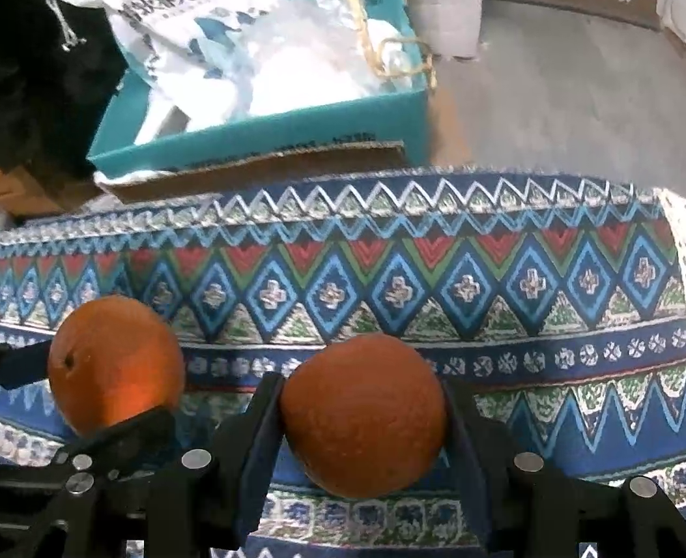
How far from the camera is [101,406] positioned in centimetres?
13.2

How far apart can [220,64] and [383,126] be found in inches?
7.38

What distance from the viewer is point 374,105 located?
31.9 centimetres

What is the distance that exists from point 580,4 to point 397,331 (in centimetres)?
150.6

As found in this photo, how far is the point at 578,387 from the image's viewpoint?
17.4 cm

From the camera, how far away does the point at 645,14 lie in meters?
0.911

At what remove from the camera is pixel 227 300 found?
229 mm

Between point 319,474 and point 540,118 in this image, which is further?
point 540,118

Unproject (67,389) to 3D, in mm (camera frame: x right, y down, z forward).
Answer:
(-113, 44, 131)

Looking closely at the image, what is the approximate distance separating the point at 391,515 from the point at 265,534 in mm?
67

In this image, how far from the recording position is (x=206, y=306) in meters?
0.230

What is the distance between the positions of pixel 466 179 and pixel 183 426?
0.716 ft

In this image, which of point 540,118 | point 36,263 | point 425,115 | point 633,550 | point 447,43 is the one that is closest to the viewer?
point 633,550

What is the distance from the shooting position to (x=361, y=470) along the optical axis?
3.60 inches

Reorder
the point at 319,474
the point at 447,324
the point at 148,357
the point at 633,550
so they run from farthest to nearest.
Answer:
the point at 447,324 > the point at 148,357 > the point at 319,474 > the point at 633,550

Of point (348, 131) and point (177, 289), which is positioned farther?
point (348, 131)

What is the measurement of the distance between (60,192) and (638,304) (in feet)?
3.433

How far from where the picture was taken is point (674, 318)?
16.3cm

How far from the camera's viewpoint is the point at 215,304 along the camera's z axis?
0.753ft

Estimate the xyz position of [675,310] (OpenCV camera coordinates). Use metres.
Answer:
(0.183, 0.017, 0.165)

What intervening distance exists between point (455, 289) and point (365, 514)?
0.126m

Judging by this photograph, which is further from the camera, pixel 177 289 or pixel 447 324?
pixel 177 289

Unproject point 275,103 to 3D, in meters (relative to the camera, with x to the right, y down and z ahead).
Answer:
(-0.065, -0.166, 0.353)
